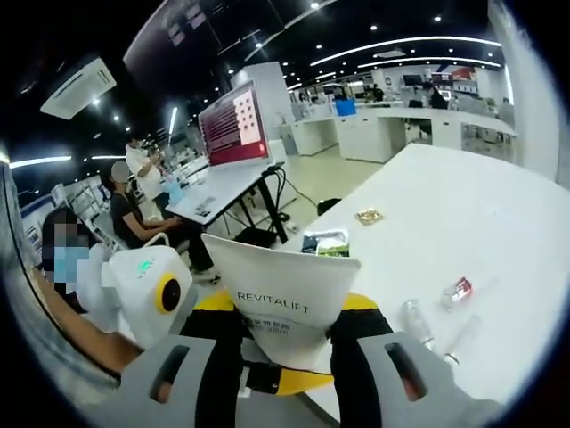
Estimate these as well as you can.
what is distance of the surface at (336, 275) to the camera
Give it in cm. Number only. 6.1
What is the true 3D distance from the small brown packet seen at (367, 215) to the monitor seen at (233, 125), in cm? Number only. 46.9
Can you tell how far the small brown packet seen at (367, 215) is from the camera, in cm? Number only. 48.6
